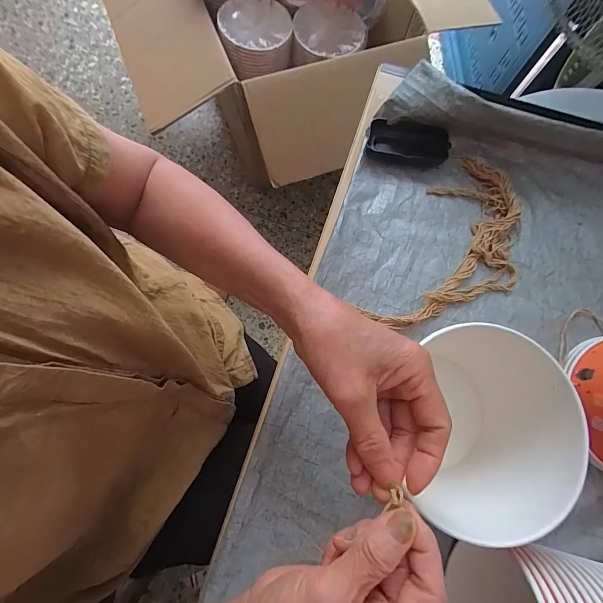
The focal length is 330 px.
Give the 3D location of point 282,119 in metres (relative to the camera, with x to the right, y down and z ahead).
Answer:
(-0.042, -0.415, 0.751)

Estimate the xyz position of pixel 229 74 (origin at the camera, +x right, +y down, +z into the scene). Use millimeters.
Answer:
(-150, -473, 687)

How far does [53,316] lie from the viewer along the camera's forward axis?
207 millimetres

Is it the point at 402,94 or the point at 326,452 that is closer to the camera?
the point at 326,452

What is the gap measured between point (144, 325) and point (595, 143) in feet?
1.919

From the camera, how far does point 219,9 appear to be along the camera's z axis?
2.417 feet

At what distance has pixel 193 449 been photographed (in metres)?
0.377

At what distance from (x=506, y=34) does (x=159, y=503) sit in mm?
1526

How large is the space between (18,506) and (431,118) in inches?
21.72

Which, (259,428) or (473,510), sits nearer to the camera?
(473,510)

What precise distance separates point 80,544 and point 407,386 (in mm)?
358

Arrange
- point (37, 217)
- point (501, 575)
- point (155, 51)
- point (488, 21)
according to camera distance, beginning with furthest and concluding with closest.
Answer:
point (488, 21)
point (155, 51)
point (501, 575)
point (37, 217)

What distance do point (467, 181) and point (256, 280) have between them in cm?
37.2

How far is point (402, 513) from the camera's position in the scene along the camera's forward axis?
0.667 feet

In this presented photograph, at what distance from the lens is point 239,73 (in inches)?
29.05

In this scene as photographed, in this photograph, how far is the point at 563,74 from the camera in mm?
715

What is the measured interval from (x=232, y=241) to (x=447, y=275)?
0.978ft

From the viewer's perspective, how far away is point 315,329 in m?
0.221

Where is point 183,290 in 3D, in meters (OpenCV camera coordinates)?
(-0.156, -0.015, 0.444)

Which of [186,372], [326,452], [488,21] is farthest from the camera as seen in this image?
[488,21]

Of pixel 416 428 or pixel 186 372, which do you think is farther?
pixel 186 372

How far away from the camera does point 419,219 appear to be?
17.65 inches

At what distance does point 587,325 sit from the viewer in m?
0.419
